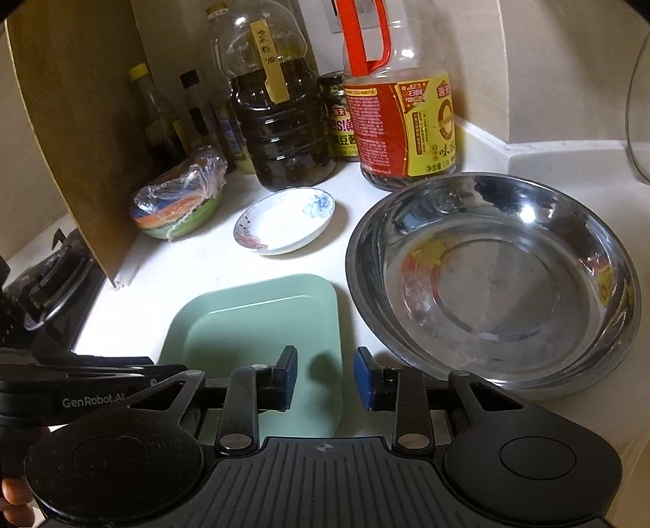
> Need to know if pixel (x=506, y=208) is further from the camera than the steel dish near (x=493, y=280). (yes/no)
Yes
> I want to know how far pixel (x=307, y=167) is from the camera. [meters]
0.36 m
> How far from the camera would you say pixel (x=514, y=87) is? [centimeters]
19 cm
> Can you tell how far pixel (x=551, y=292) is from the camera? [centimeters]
17 cm
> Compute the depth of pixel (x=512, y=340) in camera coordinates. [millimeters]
157 mm
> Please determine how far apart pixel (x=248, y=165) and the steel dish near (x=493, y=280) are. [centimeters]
38 cm
